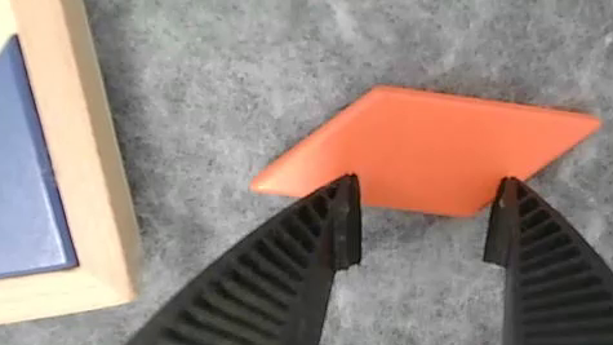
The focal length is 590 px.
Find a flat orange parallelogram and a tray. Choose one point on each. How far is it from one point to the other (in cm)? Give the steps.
Flat orange parallelogram: pixel (425, 149), depth ≈ 12.5 cm
Tray: pixel (57, 52), depth ≈ 11.5 cm
Offset across the image ≈ 7.5 cm
Depth offset = 12.5 - 11.5 = 1.0 cm
Distance = √(offset across the image² + depth offset²) = √(7.5² + 1.0²) = 7.6 cm
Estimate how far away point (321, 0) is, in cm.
12.6
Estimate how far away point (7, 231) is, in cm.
12.3
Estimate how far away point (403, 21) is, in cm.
12.7
